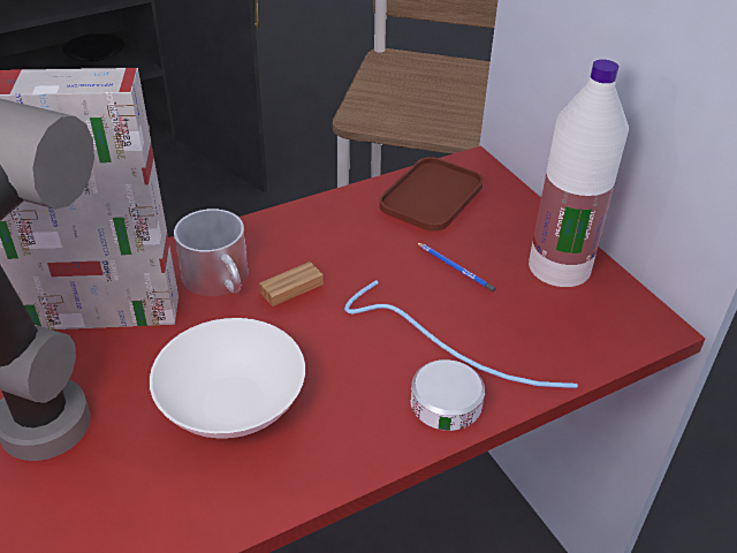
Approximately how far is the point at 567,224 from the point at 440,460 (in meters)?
0.36

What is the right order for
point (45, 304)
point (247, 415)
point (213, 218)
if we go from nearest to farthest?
point (247, 415) → point (45, 304) → point (213, 218)

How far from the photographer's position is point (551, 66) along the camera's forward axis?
1189mm

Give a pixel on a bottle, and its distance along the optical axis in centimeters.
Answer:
(579,180), 102.5 centimeters

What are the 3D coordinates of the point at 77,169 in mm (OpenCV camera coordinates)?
(-235, -86, 671)

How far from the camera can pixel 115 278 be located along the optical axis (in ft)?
3.31

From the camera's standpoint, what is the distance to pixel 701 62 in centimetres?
94.9

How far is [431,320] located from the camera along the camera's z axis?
1.08m

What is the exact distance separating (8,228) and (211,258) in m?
0.24

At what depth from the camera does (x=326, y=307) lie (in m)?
1.10

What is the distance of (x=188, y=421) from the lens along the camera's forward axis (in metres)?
0.93

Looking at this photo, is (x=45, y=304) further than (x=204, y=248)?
No

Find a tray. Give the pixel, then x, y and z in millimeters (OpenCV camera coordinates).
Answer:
(431,194), at (98, -129, 1293)

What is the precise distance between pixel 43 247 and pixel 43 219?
0.04m

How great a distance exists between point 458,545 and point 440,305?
0.69 meters

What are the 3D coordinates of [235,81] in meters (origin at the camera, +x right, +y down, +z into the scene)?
(-0.364, -0.534, 2.265)

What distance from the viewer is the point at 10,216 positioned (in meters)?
0.94

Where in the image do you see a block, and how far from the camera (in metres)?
[291, 283], 1.103 metres

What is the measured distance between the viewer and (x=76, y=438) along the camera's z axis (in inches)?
36.13

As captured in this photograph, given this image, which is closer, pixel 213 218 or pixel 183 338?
pixel 183 338
